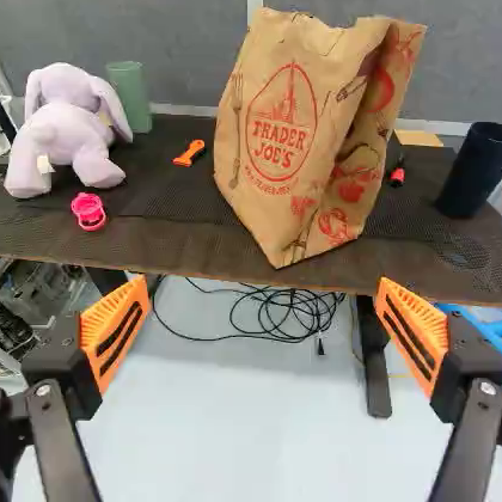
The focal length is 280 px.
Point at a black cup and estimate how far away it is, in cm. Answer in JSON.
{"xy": [477, 170], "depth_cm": 48.8}
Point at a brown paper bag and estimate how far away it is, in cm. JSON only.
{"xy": [289, 138], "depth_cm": 44.9}
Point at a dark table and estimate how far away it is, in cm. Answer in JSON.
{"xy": [157, 209], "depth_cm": 56.7}
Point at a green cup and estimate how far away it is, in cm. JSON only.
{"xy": [129, 97], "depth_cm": 73.8}
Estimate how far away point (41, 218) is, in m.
0.544
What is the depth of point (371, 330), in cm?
95.3
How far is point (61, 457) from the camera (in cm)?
8.3
